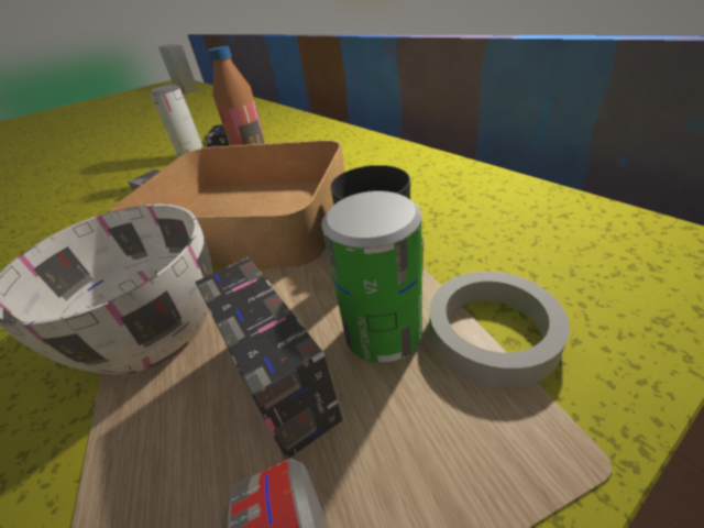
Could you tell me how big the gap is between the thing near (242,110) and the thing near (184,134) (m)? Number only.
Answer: 0.131
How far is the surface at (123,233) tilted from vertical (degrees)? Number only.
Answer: 5
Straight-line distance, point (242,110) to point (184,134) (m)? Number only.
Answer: 0.198
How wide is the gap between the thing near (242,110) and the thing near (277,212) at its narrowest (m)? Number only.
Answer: 0.032
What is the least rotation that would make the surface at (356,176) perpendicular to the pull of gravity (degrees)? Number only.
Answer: 89
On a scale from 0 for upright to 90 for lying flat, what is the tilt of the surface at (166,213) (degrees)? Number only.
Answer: 1
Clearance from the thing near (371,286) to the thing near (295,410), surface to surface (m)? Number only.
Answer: 0.037
